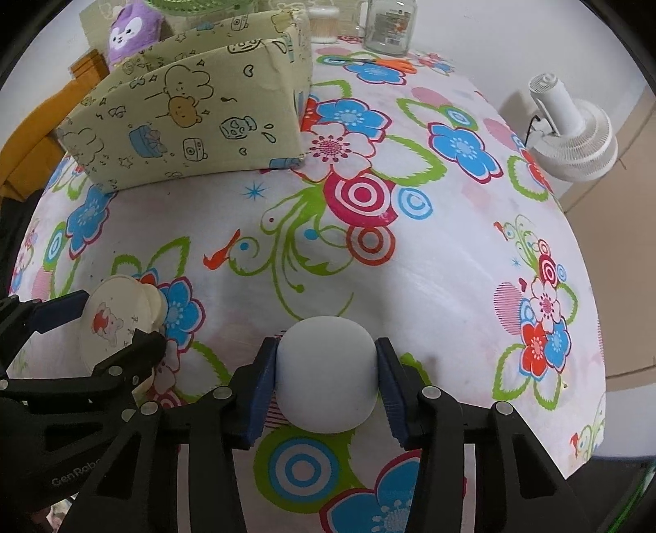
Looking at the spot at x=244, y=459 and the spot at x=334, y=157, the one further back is the spot at x=334, y=157.
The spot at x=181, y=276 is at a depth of 5.5 inches.
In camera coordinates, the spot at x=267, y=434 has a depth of 4.4 inches.
